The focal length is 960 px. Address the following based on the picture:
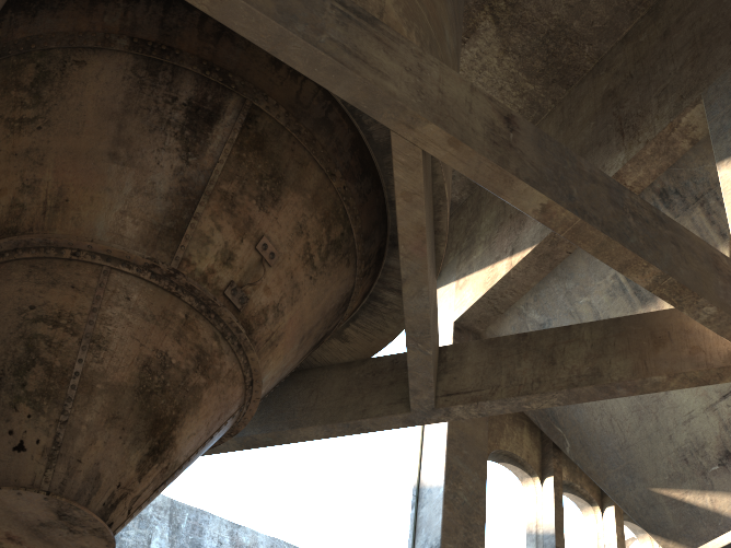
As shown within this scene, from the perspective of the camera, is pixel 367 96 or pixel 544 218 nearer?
pixel 367 96

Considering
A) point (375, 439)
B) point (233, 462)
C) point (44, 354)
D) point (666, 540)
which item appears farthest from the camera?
point (375, 439)

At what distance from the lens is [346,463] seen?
92.9 ft

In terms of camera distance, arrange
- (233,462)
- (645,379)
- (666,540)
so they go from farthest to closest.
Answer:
(233,462), (666,540), (645,379)

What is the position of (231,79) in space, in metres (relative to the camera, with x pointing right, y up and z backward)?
(-0.77, 1.12, -5.87)

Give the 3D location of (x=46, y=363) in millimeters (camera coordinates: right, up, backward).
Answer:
(-1671, -477, -5132)

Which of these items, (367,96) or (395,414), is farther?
(395,414)

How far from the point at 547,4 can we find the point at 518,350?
541 centimetres

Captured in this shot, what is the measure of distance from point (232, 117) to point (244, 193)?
1.45ft

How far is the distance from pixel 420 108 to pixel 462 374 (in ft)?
8.36

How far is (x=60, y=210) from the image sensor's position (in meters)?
5.44

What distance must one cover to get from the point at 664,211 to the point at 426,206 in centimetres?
479

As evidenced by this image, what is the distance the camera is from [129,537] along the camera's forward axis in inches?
1839

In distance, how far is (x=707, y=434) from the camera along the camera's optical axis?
9.68 m

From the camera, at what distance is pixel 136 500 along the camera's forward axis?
5289mm

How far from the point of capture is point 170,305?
213 inches

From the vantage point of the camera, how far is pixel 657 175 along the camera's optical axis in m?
10.0

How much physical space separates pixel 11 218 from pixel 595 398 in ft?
13.5

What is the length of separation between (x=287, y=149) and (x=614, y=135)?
5537 mm

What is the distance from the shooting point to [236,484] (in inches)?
1032

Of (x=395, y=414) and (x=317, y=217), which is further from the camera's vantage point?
(x=395, y=414)

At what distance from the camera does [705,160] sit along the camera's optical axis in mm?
9658

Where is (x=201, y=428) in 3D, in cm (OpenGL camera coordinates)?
(-96, -90, -564)
